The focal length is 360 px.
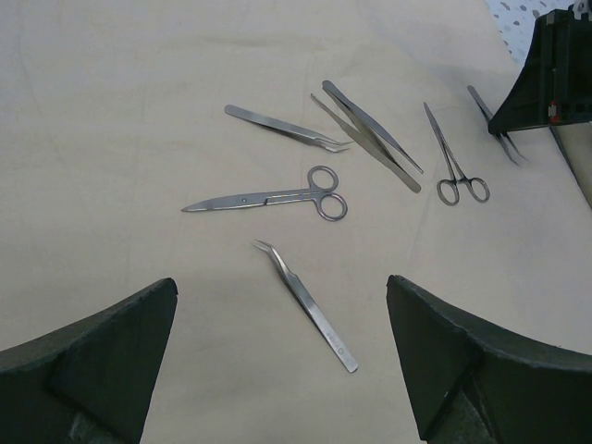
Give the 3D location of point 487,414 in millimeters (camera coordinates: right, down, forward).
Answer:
(38, 39, 74)

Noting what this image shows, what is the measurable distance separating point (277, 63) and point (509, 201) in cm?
28.0

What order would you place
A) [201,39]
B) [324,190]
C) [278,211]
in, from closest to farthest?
[278,211] → [324,190] → [201,39]

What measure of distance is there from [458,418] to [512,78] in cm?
52.1

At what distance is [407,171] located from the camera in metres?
0.35

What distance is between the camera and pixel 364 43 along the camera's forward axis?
0.41 m

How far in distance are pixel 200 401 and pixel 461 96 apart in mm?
417

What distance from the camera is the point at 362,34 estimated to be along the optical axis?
0.41 m

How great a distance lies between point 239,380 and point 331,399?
0.215 ft

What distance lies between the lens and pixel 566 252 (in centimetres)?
37.7

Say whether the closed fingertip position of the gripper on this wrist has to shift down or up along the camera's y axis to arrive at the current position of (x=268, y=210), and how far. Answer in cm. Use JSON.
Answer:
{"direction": "up", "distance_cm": 3.6}

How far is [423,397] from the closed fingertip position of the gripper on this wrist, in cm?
6.6

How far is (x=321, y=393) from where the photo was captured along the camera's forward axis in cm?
24.7

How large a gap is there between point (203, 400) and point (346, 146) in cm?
24.1

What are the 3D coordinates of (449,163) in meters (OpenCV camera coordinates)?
(0.154, -0.064, 0.375)

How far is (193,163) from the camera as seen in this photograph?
0.935ft

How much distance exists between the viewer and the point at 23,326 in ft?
0.69

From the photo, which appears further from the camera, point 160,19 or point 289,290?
point 160,19

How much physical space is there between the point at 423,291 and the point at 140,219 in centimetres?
20.6

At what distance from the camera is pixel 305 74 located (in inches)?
14.16

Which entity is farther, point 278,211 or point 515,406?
point 278,211

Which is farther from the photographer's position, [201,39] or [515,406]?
[201,39]

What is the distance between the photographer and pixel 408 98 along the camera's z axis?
0.40 m

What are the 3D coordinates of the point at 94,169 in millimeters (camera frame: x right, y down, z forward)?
(-150, -40, 259)

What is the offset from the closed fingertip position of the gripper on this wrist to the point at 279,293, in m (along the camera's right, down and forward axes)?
(-0.008, 0.026, 0.117)

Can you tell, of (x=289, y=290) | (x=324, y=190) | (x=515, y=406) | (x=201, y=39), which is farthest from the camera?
(x=201, y=39)

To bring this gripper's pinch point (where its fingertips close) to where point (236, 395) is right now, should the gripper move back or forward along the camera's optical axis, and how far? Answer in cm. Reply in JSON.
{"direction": "forward", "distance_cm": 8.2}
